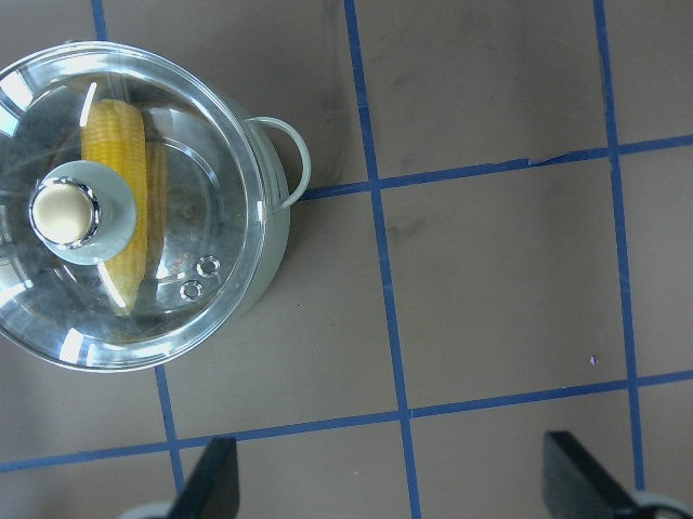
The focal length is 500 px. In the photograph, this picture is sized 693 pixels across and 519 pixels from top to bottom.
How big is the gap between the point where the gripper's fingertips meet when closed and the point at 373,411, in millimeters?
373

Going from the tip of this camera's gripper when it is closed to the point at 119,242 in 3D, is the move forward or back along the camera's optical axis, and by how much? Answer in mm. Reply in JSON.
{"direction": "forward", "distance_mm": 176}

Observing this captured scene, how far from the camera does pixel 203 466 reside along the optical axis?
125 mm

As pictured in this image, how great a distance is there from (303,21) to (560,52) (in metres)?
0.248

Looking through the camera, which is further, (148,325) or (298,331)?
(298,331)

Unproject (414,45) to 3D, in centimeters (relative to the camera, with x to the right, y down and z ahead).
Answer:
(5.8, -20.2, 48.0)

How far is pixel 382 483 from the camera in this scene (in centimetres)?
52.7

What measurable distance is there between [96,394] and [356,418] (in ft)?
0.889

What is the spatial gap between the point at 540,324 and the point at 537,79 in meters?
0.243

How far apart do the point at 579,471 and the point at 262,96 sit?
442 mm

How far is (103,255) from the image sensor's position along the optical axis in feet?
1.097

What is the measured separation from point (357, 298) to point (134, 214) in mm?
237

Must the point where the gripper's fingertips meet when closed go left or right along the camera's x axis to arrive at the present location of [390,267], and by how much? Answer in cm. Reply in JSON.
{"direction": "right", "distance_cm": 2.6}

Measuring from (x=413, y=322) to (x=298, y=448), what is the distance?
179 mm

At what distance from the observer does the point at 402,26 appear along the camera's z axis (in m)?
0.478

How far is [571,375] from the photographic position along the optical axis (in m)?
0.513

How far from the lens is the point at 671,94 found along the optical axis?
1.586 ft

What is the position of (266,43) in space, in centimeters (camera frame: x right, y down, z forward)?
(-8.3, -20.4, 48.0)

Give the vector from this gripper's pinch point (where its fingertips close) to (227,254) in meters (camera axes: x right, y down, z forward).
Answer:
(-0.114, -0.061, 0.253)

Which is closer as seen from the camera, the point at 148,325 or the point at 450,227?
the point at 148,325

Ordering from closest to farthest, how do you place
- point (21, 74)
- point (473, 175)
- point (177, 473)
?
1. point (21, 74)
2. point (473, 175)
3. point (177, 473)

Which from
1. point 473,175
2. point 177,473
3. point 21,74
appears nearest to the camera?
point 21,74

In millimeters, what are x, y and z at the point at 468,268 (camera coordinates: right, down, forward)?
(115, 13, 502)

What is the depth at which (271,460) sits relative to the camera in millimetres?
525

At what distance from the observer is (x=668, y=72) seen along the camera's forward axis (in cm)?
48.1

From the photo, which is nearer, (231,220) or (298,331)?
(231,220)

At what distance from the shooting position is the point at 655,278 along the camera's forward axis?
0.502 meters
